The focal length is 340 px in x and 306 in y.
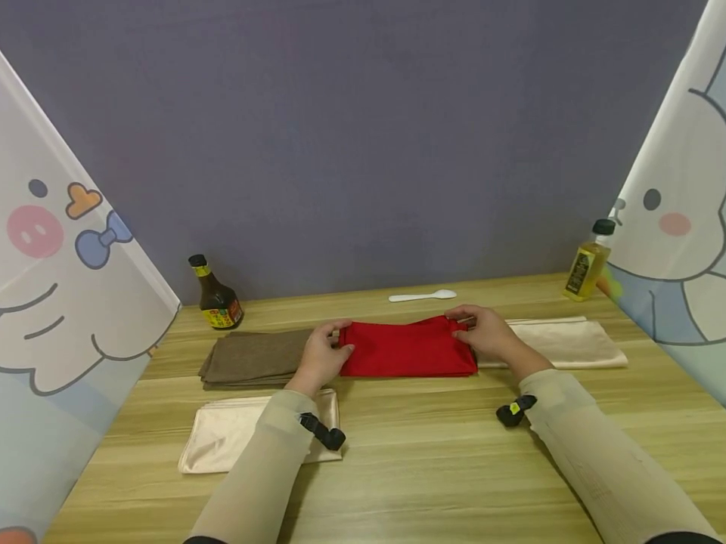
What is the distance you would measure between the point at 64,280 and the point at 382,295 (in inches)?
23.90

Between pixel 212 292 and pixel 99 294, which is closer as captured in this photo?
pixel 99 294

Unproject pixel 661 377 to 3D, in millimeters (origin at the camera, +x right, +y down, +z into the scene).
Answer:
(485, 191, 575)

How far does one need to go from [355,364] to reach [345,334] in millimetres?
65

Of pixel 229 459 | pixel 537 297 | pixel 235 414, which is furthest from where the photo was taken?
pixel 537 297

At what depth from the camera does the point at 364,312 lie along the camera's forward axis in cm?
73.8

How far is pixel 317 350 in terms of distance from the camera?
22.08 inches

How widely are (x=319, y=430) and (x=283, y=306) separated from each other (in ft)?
1.261

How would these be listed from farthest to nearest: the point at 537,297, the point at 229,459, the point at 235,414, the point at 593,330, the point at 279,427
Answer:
the point at 537,297 > the point at 593,330 > the point at 235,414 > the point at 229,459 > the point at 279,427

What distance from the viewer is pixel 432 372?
2.036ft

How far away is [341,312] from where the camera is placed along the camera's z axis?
0.758m

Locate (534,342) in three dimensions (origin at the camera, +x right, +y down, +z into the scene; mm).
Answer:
(323, 147, 655)

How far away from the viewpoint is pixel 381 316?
27.79 inches

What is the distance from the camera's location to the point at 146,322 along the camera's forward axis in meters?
0.718

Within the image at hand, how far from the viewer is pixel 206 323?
0.807m

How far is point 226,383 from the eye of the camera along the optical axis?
0.626m

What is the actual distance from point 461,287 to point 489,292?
0.239 feet

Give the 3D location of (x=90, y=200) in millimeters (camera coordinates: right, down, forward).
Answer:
(-489, -142, 593)

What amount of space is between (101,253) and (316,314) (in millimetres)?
431

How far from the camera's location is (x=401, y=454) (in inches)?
20.29

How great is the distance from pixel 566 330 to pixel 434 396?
300 millimetres

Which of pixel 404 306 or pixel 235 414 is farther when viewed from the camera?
pixel 404 306
